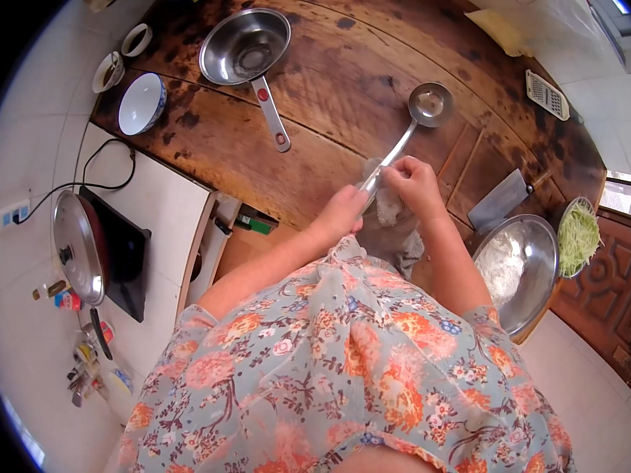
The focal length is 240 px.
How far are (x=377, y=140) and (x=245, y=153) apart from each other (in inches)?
10.24

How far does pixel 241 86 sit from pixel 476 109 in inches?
19.68

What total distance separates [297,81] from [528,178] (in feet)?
1.853

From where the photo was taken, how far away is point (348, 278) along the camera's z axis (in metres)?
0.184

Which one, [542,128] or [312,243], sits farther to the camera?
[542,128]

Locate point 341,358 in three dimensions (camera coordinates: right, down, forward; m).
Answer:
(0.014, 0.070, 0.126)

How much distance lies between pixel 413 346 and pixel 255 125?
1.517 ft

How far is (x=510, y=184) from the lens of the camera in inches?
16.16

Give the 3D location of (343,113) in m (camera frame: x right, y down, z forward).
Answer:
(0.048, -0.237, 0.421)

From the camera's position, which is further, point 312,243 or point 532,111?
point 532,111

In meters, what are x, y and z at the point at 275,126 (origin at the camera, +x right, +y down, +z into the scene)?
(-0.069, -0.181, 0.367)

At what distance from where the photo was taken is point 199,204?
47.2 cm

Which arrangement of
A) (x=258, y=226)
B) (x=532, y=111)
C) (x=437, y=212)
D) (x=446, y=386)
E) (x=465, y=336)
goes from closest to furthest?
(x=446, y=386), (x=465, y=336), (x=437, y=212), (x=532, y=111), (x=258, y=226)

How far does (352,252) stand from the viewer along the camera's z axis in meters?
0.235

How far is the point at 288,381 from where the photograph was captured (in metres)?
0.126

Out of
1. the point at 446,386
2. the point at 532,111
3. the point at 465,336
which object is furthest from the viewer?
the point at 532,111

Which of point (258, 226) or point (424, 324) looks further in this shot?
point (258, 226)

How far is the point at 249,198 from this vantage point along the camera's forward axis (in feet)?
1.549

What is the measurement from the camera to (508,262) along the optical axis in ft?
1.351

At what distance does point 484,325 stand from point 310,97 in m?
0.483

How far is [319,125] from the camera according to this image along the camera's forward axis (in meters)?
0.432

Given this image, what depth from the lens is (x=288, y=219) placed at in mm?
484

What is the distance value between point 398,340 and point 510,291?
50.9cm
